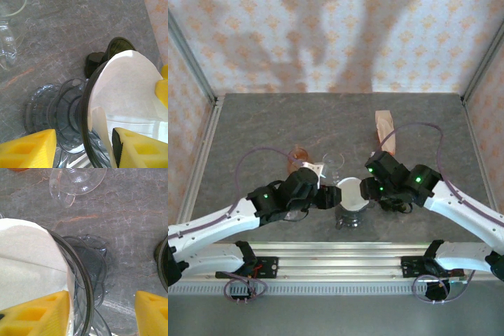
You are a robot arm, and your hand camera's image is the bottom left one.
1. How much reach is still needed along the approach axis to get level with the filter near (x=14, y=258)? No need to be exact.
approx. 44 mm
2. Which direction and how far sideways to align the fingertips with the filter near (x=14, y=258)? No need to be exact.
77 mm left
